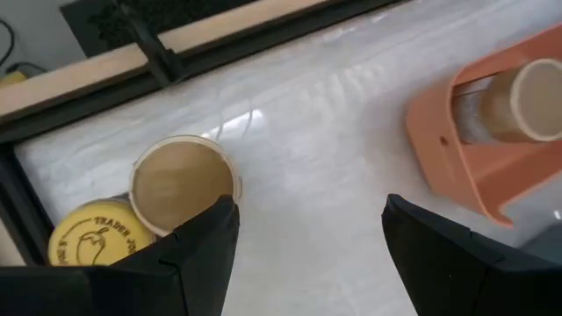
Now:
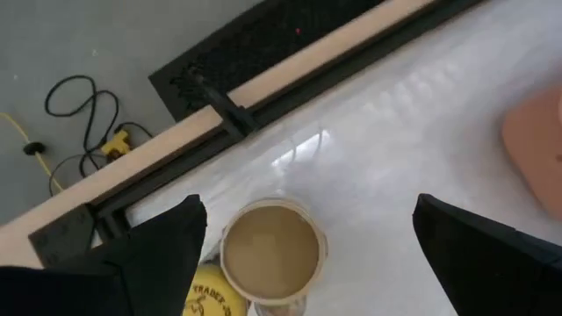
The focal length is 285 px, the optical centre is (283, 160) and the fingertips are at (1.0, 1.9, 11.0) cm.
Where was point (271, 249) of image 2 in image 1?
[184, 186]
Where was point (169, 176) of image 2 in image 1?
[78, 114]
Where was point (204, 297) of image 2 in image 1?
[106, 229]
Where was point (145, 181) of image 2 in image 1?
[48, 114]
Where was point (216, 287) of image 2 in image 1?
[122, 220]
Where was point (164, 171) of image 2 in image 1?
[72, 107]
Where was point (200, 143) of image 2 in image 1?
[119, 82]
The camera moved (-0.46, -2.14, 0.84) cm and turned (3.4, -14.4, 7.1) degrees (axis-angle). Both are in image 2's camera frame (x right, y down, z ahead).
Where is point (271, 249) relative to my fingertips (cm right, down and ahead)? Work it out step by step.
In image 1: (184, 186)
Lens distortion: small
Without the rotation = (184, 186) rotated by (-3.4, 14.4, -7.1) degrees = (263, 209)
Shift in y = 209 − 249 = -40 px
Pixels from centre = 209 − 160 = 49 px
Depth = (focal length × move down − pixels from centre × move ahead) / shift = (285 × (-2.14) − 49 × 0.84) / (-40) = (-609.9 − 41.16) / (-40) = -651.06 / (-40) = 16.3 cm
Right of the camera = (x − centre x) × depth / focal length = (271 − 283) × 16.3 / 285 = -0.7 cm
Down from the camera = (y − centre y) × depth / focal length = (249 − 160) × 16.3 / 285 = 5.1 cm
Offset = (right, down, depth) − fingertips = (-0.7, 5.1, 16.3) − (1.0, 1.9, 11.0) = (-1.7, 3.2, 5.3) cm
Between the fingers? no
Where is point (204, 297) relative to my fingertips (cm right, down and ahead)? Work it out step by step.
In image 1: (106, 229)
Lens distortion: small
Without the rotation = (106, 229) rotated by (-3.4, 14.4, -7.1) degrees = (201, 254)
Shift in y = 254 − 297 = -43 px
Pixels from centre = 254 − 160 = 94 px
Depth = (focal length × move down − pixels from centre × move ahead) / shift = (285 × (-2.14) − 94 × 0.84) / (-43) = (-609.9 − 78.96) / (-43) = -688.86 / (-43) = 16.0 cm
Right of the camera = (x − centre x) × depth / focal length = (204 − 283) × 16.0 / 285 = -4.4 cm
Down from the camera = (y − centre y) × depth / focal length = (297 − 160) × 16.0 / 285 = 7.7 cm
Offset = (right, down, depth) − fingertips = (-4.4, 7.7, 16.0) − (1.0, 1.9, 11.0) = (-5.4, 5.8, 5.0) cm
Between the fingers? no
